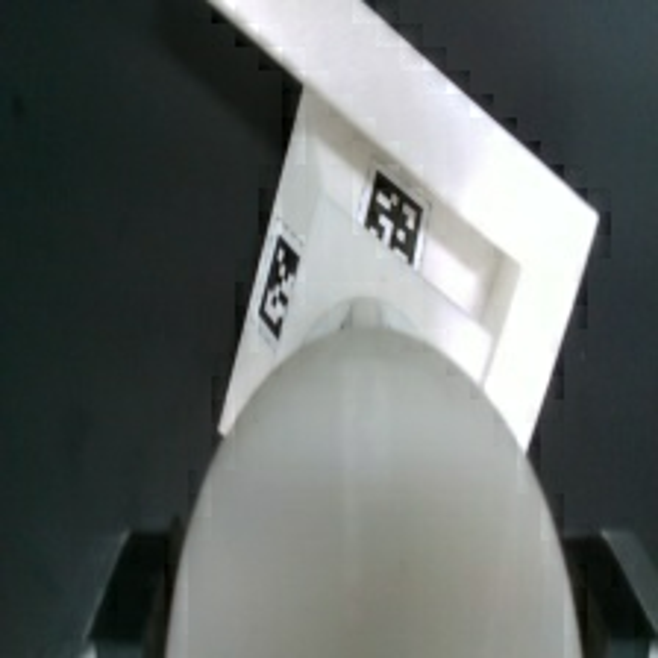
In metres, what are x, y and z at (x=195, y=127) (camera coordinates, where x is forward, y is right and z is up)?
(0.188, -0.056, 0.045)

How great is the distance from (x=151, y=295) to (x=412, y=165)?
4.42 inches

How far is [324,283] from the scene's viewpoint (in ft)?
0.429

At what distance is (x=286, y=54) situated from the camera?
0.510ft

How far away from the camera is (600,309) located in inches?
7.63

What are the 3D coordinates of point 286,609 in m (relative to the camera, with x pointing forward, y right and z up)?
(0.061, -0.006, -0.021)

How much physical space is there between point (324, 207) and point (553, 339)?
92 millimetres

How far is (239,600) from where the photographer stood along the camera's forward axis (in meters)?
0.061

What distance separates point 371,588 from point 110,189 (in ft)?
0.556

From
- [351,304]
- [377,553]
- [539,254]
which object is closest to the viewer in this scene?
[377,553]

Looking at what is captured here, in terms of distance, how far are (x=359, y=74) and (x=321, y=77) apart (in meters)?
0.013

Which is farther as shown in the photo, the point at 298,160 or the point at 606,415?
the point at 606,415

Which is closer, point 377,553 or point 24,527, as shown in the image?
point 377,553

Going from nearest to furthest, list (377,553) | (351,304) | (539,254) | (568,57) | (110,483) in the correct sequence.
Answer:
(377,553) → (351,304) → (539,254) → (568,57) → (110,483)

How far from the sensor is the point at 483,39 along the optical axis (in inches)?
7.21

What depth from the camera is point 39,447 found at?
20.3cm

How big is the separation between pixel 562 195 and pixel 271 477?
13.5 centimetres

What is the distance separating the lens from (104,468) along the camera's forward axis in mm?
203

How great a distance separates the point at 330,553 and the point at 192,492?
0.157 m

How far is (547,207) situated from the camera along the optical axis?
0.529 feet

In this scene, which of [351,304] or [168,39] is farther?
[168,39]

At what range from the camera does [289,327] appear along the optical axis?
0.132 m

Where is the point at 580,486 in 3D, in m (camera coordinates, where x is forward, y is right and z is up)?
(0.202, 0.107, -0.040)
